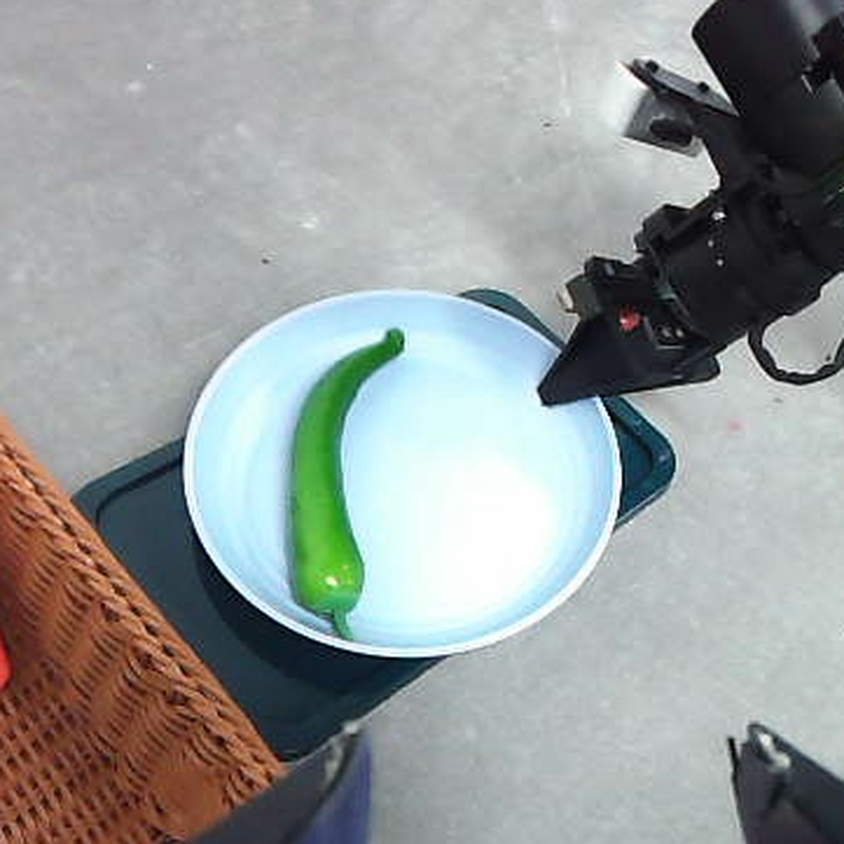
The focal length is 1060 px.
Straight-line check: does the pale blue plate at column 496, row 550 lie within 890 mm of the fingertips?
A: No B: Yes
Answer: B
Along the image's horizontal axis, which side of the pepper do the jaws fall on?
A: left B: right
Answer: B
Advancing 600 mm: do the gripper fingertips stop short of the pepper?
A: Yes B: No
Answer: B
